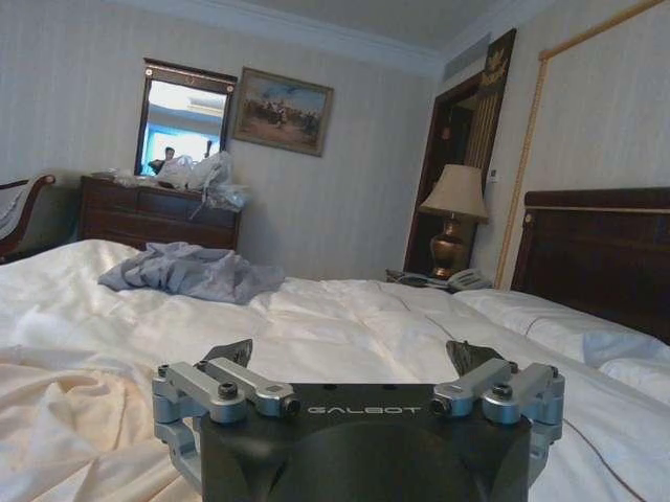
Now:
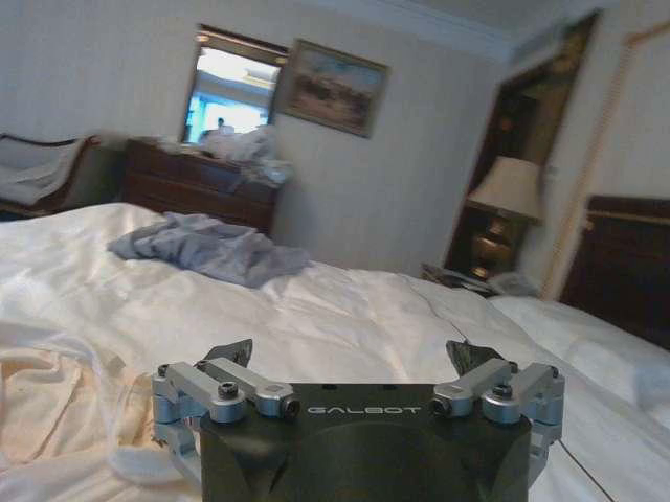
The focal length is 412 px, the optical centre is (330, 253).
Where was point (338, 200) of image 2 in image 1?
[298, 218]
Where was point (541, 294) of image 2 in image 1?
[495, 285]
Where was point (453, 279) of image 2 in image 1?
[417, 280]
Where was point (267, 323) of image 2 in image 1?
[266, 333]
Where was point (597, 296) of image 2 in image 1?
[544, 281]
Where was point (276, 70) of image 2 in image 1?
[225, 98]
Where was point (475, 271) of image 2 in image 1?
[435, 271]
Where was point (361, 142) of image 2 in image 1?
[314, 161]
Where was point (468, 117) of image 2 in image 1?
[412, 130]
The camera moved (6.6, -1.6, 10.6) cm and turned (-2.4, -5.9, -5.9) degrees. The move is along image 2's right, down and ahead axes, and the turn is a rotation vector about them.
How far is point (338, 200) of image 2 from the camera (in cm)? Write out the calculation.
Same point in image 1: (298, 218)
Lens distortion: small
Corrected for the turn = (298, 218) rotated by (2.4, 5.9, 5.9) degrees = (345, 200)
Disparity in x = 345 − 338 = 7 px, too small to triangulate
Depth ≈ 363.8 cm
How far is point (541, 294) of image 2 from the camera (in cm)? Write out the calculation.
Same point in image 1: (495, 285)
Lens distortion: small
Corrected for the turn = (495, 285) rotated by (2.4, 5.9, 5.9) degrees = (542, 289)
Disparity in y = 289 − 294 = -5 px, too small to triangulate
Depth ≈ 221.1 cm
